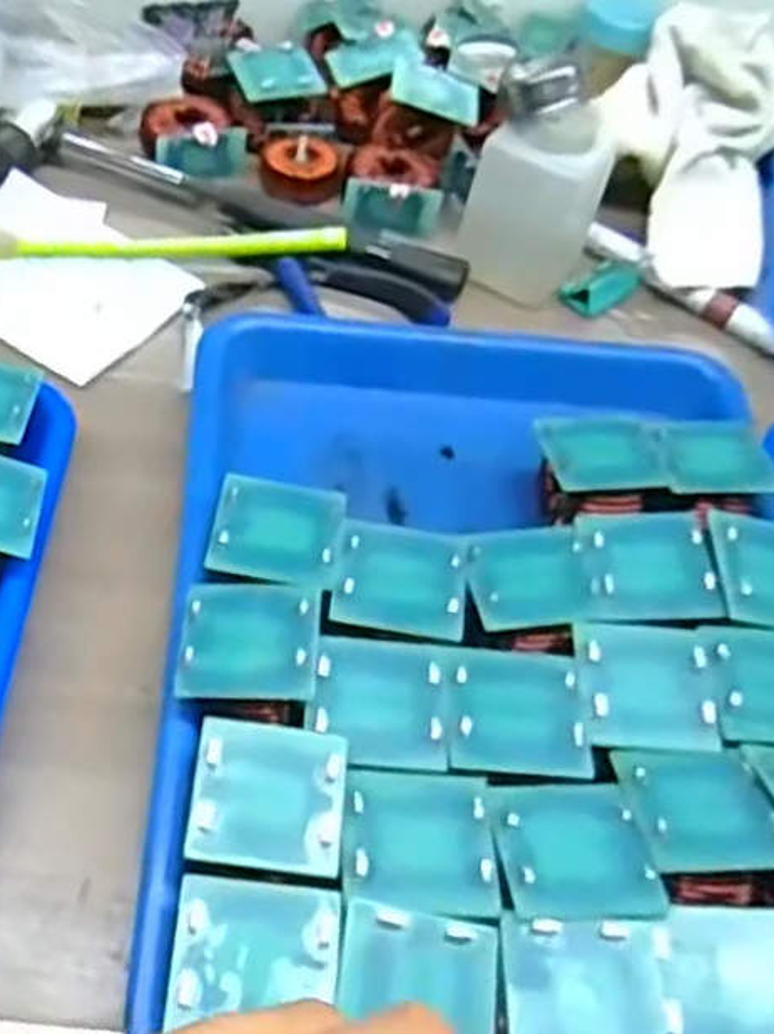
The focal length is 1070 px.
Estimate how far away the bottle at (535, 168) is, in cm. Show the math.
Edge pixels: (571, 63), (500, 296)
True span: about 12.0 cm
Apparent span = sqrt((571 - 500)^2 + (296 - 63)^2) = 244 px
Depth = focal length * true span / apparent span = 1070 * 12.0 / 244 = 52.6 cm
